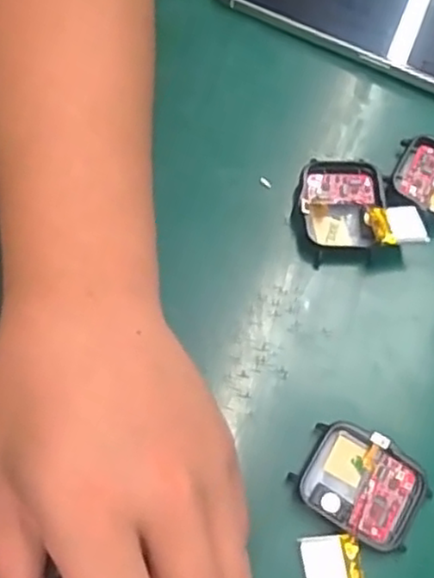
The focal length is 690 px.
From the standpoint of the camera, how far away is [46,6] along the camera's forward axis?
267 mm

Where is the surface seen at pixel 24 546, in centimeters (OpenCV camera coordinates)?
(-6.5, 8.7, 23.3)

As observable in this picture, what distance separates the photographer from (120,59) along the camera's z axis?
28.2 cm

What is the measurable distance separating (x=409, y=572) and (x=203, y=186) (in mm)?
181

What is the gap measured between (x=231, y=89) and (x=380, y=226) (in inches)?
4.07

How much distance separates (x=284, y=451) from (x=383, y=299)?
0.263 ft

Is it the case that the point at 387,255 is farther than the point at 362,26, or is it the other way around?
the point at 362,26

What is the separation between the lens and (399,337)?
300 millimetres

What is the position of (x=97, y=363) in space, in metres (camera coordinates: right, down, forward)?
(-0.039, 0.024, 0.226)

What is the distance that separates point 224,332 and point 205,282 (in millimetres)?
24

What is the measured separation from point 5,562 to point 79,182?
0.14 m

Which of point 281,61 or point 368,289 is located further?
point 281,61

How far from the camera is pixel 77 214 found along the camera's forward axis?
0.25 metres

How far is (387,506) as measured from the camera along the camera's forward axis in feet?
0.87

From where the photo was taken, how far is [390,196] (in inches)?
12.13

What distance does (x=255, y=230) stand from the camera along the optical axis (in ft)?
1.03

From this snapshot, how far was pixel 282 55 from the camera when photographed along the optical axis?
0.35 metres

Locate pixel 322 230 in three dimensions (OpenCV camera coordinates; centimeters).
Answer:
(4.7, -2.7, 31.3)

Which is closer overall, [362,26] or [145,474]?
[145,474]

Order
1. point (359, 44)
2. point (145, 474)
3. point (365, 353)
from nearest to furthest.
point (145, 474)
point (365, 353)
point (359, 44)

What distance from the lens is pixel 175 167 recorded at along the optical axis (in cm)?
32.3

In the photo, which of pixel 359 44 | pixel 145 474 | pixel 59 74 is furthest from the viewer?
pixel 359 44

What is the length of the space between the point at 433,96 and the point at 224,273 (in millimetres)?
138
